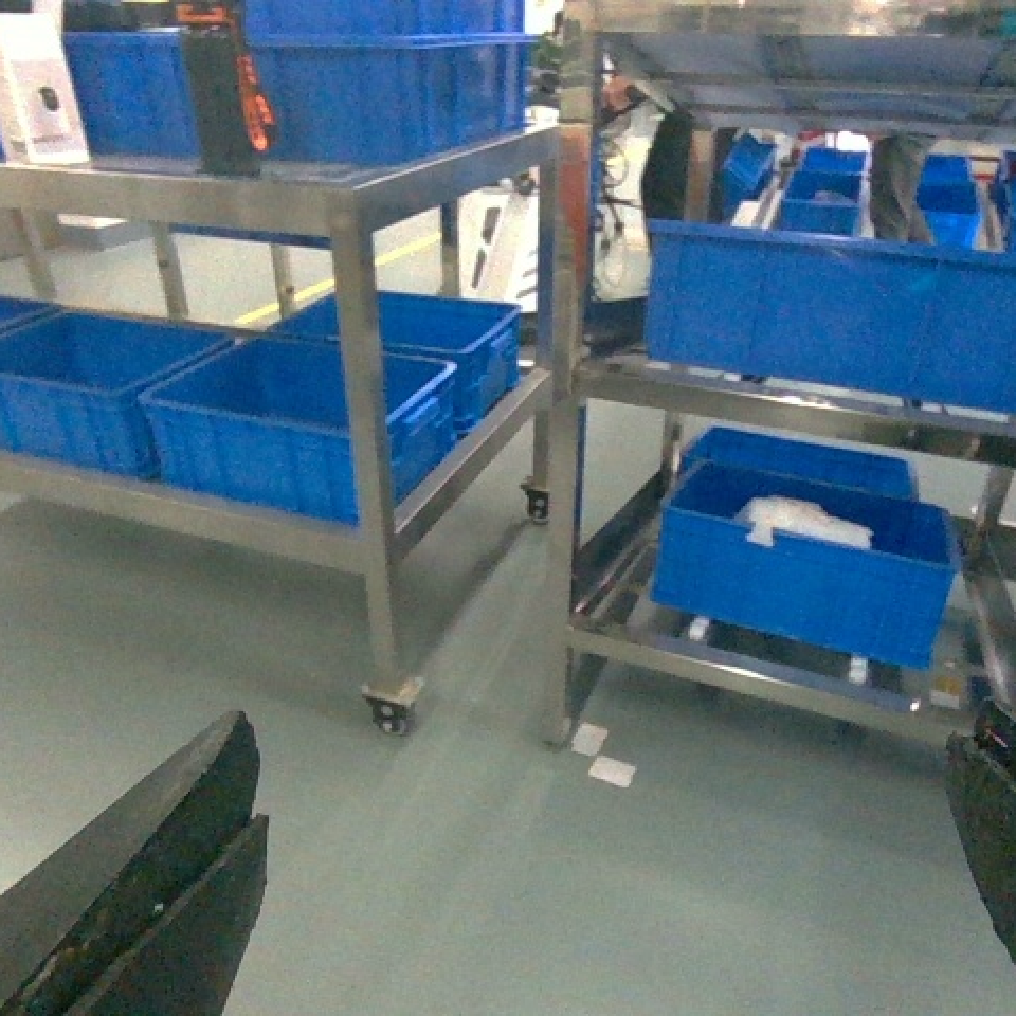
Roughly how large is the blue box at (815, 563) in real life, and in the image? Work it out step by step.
Real span: about 40.9 cm
Edges: (660, 530), (948, 592)
Apparent span = sqrt((948 - 660)^2 + (592 - 530)^2) = 295 px
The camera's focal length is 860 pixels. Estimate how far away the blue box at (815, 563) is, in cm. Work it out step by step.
Distance from the camera = focal length * real span / apparent span = 860 * 40.9 / 295 = 119.2 cm
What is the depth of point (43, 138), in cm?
125.9
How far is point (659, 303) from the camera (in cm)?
108.5
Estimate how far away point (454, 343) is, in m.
1.838
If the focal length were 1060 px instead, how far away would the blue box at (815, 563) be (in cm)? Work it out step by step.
Distance from the camera = focal length * real span / apparent span = 1060 * 40.9 / 295 = 147.0 cm
